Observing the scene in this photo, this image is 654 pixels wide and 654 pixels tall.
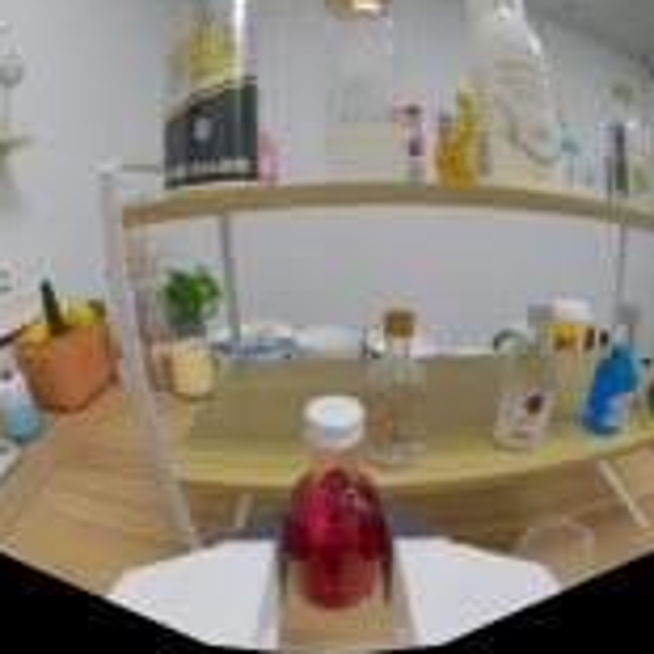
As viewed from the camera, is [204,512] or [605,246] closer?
[204,512]

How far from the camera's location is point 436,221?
1907mm

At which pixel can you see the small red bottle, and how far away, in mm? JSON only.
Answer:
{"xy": [335, 533], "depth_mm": 103}

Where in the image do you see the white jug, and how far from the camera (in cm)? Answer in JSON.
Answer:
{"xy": [512, 86], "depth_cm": 14.8}

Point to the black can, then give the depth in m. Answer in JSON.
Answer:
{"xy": [213, 86], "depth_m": 0.153}

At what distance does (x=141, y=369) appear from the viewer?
18.7 cm

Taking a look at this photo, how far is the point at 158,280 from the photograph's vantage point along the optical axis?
1523 mm

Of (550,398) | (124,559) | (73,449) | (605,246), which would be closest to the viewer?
(550,398)

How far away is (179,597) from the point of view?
2.46 inches

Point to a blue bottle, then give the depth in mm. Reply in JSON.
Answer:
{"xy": [613, 390], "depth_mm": 205}

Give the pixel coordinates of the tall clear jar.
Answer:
(360, 73)

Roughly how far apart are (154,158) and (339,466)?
184.0cm

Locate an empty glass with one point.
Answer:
[550, 550]

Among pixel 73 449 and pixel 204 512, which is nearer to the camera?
pixel 204 512

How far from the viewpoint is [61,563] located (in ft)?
0.829

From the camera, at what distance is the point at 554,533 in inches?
6.96

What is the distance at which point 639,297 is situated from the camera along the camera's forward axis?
1.964m

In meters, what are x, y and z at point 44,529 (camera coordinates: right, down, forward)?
(-0.347, 0.249, 0.292)

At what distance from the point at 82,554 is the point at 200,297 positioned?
1.160m

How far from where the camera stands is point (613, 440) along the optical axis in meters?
0.207

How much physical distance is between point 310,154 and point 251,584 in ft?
6.603

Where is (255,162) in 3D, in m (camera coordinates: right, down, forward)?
(-0.039, -0.089, 0.183)

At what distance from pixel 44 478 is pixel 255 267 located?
5.672ft
